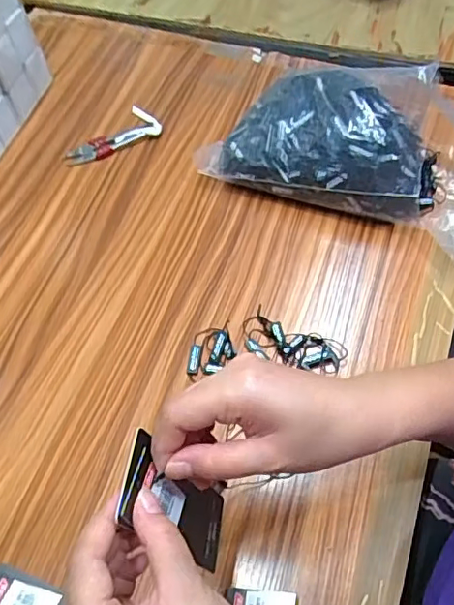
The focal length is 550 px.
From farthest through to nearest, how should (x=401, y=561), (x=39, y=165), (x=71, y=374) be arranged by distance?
(x=39, y=165)
(x=71, y=374)
(x=401, y=561)

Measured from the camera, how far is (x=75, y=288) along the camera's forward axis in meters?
0.544

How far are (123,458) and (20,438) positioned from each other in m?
0.087

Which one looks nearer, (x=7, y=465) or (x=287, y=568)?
(x=287, y=568)

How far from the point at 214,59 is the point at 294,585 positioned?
2.014 feet

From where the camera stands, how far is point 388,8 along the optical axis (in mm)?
731

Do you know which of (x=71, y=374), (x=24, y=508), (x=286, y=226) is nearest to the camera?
(x=24, y=508)

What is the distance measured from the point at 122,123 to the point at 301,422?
0.494 meters

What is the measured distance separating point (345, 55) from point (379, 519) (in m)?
0.560

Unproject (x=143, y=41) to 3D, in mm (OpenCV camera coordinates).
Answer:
(-95, -320, 748)

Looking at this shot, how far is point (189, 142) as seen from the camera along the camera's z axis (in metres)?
0.651

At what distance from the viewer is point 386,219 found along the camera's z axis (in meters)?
0.544

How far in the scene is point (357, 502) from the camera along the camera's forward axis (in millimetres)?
398

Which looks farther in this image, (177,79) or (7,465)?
(177,79)

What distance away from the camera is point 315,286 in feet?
1.692

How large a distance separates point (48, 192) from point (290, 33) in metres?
0.362

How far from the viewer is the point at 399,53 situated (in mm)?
680

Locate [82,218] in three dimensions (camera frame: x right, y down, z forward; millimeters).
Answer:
(-140, -80, 595)

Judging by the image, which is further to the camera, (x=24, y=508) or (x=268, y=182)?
(x=268, y=182)

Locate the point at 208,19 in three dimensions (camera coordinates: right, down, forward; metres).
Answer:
(-0.015, -0.354, 0.755)

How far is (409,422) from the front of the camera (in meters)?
0.294

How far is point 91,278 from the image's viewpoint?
1.809ft

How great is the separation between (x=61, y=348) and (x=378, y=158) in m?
0.337
